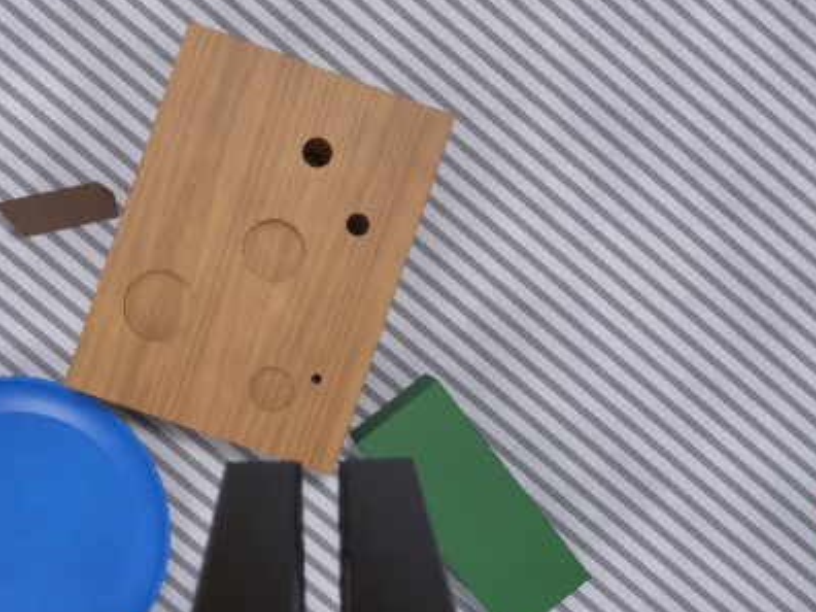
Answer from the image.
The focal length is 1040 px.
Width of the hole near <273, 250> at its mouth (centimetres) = 3.1
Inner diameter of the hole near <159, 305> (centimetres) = 3.4
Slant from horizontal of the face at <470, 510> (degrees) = 0
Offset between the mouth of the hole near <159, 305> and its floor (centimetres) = 0.5
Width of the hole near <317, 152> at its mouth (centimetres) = 1.5
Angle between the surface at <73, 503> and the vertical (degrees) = 90
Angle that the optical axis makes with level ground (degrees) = 82
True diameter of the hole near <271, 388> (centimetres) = 2.2
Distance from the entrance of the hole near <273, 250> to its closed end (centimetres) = 0.7
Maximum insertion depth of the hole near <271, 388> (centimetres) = 0.5
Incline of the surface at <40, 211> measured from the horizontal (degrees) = 77
